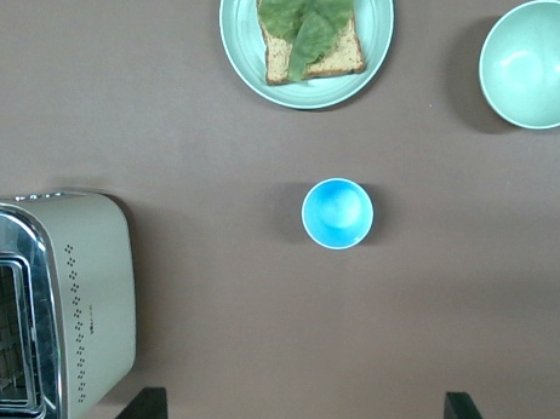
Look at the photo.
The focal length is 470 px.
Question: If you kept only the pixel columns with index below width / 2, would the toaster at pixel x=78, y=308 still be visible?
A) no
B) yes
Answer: B

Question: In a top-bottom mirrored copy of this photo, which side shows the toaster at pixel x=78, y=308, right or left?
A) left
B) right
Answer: A

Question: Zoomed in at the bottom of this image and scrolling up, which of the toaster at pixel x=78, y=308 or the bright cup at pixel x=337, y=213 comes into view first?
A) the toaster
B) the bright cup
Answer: A

